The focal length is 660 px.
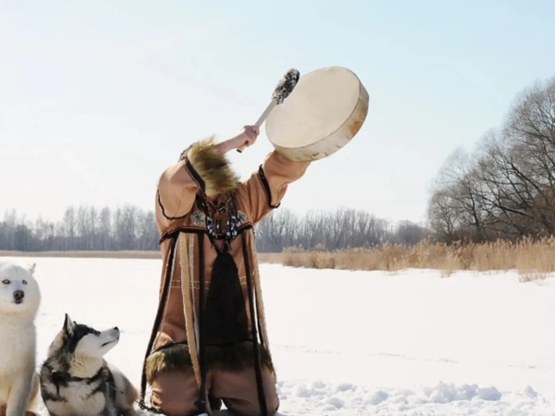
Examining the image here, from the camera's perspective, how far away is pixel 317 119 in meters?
3.71

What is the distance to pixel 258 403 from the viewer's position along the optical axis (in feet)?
11.8

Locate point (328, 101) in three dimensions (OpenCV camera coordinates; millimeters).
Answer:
(279, -598, 3741)

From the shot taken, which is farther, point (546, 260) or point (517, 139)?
point (517, 139)

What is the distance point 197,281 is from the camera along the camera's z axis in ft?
12.3

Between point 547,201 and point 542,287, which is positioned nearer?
point 542,287

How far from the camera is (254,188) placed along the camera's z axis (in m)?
3.99

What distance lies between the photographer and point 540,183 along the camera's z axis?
28.9 metres

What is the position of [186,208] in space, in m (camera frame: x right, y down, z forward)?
(-0.50, 0.00, 3.58)

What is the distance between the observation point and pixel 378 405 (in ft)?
13.1

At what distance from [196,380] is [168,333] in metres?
0.34

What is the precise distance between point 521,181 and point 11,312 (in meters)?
29.0

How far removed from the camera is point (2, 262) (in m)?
3.33

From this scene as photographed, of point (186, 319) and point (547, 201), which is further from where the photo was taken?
point (547, 201)

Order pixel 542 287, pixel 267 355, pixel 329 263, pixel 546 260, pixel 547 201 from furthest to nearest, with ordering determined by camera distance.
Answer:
pixel 547 201 > pixel 329 263 > pixel 546 260 > pixel 542 287 > pixel 267 355

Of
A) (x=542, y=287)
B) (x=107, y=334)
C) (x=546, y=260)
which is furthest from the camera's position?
(x=546, y=260)

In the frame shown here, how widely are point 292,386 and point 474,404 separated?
117 cm

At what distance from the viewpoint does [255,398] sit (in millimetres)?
3613

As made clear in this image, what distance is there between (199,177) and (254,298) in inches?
33.7

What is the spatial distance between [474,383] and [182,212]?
2.57 m

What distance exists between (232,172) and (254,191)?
0.44 m

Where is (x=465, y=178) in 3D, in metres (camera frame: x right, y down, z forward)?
(8.50, -1.34, 30.83)

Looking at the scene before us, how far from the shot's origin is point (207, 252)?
3817mm
